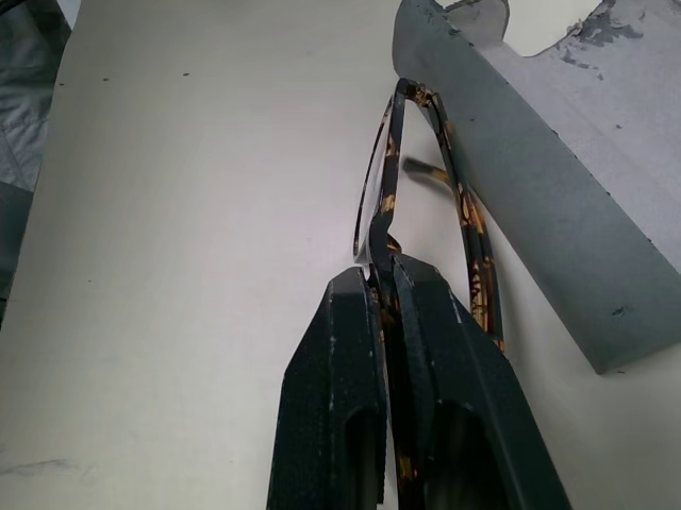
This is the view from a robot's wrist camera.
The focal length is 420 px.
What's the distance to the spot at (55,83) from the camera position (cm)? Just the number.
21.1
How far from the camera would you say the spot at (201,273) is (cm)? Just the number.
14.3
Is the spot at (633,154) nearer than 9 centimeters to the camera or not?
no
Tell me the distance from the viewpoint to the spot at (177,462). (in cm) Just the number.
11.1
depth of the spot at (643,269)
(in cm) Just the number.
10.0
What's the camera's distance to the spot at (581,74) (cm)? Just the number.
19.5
Between the spot at (177,462) and the spot at (201,273), how far is it (cm)? Just the number.
5.9
